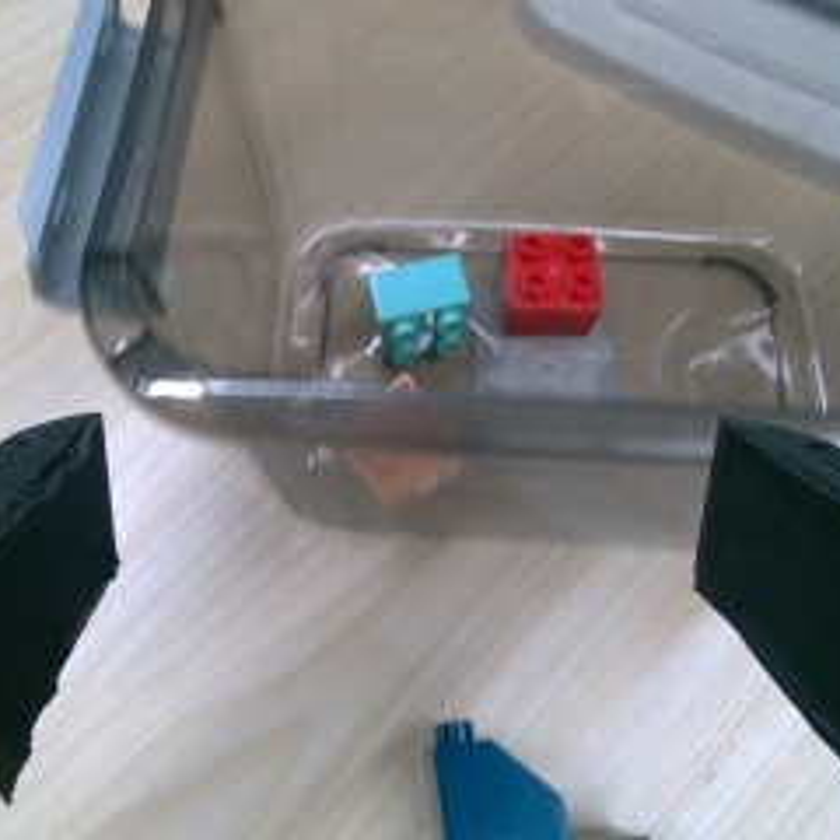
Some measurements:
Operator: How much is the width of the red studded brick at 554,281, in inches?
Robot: approx. 1.3 inches
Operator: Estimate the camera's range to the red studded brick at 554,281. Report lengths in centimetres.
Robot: approx. 26.8 centimetres
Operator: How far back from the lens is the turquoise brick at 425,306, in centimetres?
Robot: approx. 25.3 centimetres
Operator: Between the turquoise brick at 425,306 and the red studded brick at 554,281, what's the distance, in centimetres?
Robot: approx. 5.1 centimetres
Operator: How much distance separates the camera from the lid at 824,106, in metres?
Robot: approx. 0.312 metres
